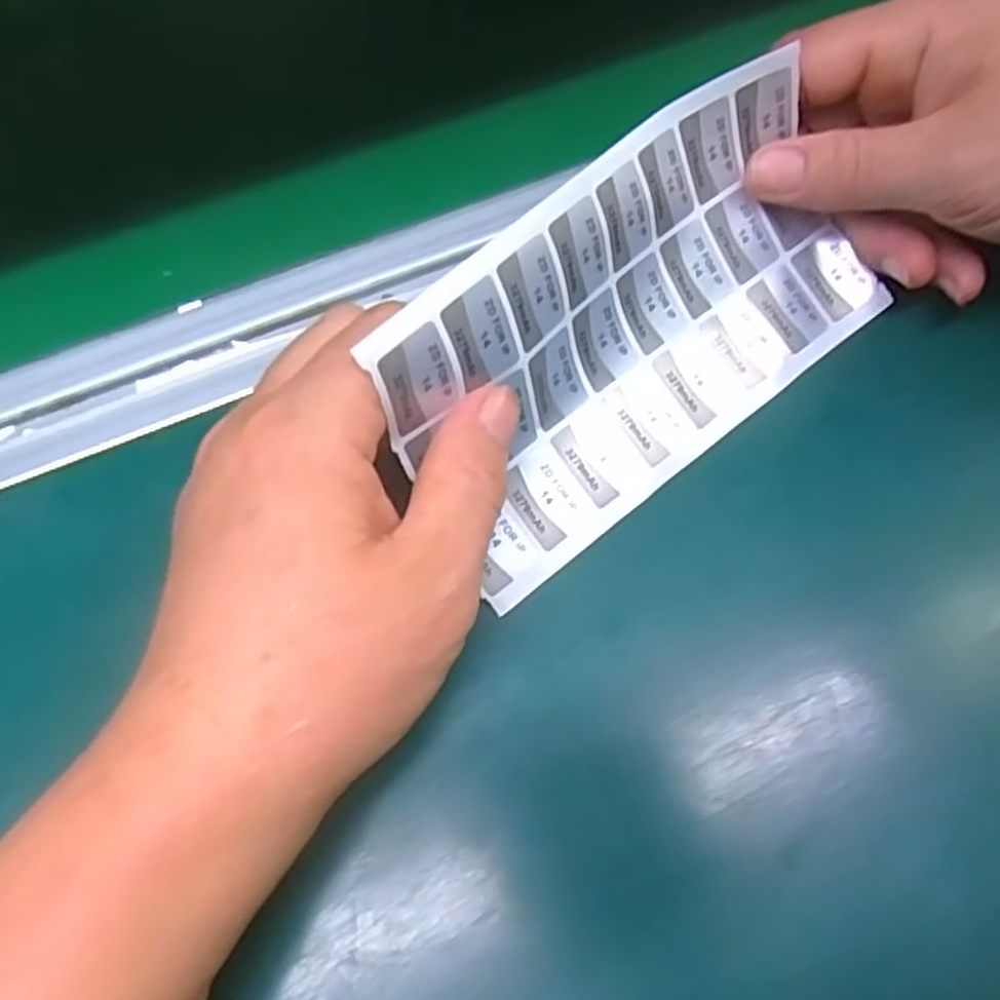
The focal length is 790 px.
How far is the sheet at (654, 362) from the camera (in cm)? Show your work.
Opposite edges: (389, 447), (796, 134)
Real size ≈ 14.3 cm
Size in the image = √((796 − 389)² + (447 − 134)²) = 513 px
Distance from the camera = focal length × real size ÷ size in the image = 790 × 14.3 ÷ 513 = 22.0 cm
